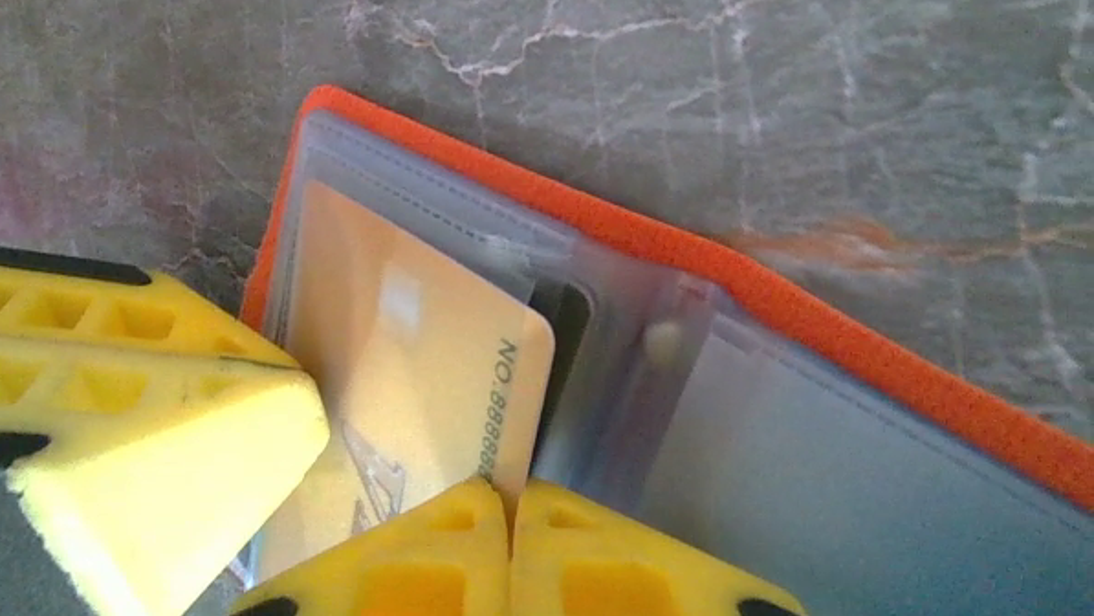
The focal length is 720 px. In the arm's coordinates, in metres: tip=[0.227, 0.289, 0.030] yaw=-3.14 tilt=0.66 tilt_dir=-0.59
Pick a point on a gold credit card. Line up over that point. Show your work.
Gold credit card: at (389, 369)
Where the gripper would land: (558, 490)
Gap right in the picture ≈ -0.024 m
Gap up in the picture ≈ 0.016 m
Picture right, in the arm's axes = (cos(yaw), sin(yaw)) = (cos(-3.14), sin(-3.14)) = (-1.000, -0.002)
Picture up, in the arm's axes = (-sin(yaw), cos(yaw)) = (0.002, -1.000)
Move = gap right · picture right + gap up · picture up = -0.024 · (-1.000, -0.002) + 0.016 · (0.002, -1.000) = (0.024, -0.016) m
New position = tip + move = (0.227, 0.289) + (0.024, -0.016) = (0.251, 0.273) m
Distance to move = √(0.024² + (-0.016)²) = 0.029 m
Lined up before the move (within 0.02 m)? 0.029 ≥ 0.02, so no
